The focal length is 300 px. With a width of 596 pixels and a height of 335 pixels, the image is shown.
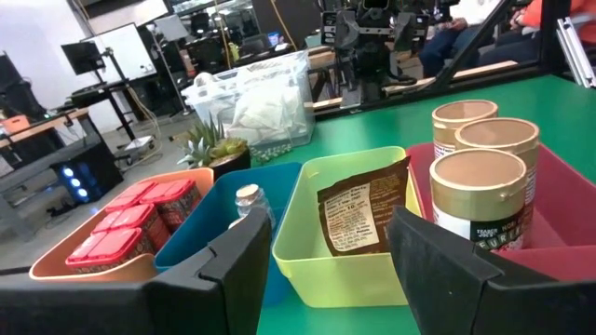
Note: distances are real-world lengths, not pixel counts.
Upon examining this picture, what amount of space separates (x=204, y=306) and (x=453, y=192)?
205 mm

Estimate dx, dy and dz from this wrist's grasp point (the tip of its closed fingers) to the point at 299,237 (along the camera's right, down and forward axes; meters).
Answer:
(-0.012, 0.057, 0.236)

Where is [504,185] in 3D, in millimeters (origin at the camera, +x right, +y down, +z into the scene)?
(133, 9, 196)

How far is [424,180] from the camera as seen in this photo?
0.400 metres

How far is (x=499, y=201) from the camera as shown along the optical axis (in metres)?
0.202

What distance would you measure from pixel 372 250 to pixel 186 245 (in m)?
0.218

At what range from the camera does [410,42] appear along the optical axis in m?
0.535

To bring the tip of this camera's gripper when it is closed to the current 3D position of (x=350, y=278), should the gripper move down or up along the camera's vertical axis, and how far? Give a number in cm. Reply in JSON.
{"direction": "down", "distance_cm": 7.5}

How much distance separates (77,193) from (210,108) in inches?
138.02

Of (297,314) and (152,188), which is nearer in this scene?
(297,314)

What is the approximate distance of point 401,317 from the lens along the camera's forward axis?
10.71 inches

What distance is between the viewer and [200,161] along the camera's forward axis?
552 mm

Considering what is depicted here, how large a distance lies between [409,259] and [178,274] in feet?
0.205

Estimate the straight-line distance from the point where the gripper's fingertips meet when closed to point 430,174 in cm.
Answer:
15.0

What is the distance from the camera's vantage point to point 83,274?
31.6 centimetres

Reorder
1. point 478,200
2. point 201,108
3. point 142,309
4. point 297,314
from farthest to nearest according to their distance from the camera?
point 201,108, point 297,314, point 478,200, point 142,309

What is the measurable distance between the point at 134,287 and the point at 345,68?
0.712m

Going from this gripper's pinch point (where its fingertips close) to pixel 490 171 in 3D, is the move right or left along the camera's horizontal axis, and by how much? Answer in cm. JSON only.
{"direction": "right", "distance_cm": 12.8}

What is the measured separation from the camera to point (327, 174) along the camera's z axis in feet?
1.436

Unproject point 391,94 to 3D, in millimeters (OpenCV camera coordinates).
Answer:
(244, -208, 811)

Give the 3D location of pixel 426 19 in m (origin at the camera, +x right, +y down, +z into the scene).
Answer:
(0.224, -0.272, 0.533)

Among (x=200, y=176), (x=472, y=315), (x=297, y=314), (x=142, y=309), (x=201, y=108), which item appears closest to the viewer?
(x=142, y=309)

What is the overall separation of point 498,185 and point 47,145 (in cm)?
442.7

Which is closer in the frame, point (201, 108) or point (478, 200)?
point (478, 200)

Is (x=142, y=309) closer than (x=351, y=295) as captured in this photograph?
Yes

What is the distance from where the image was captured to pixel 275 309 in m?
0.317

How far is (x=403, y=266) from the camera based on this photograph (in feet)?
0.298
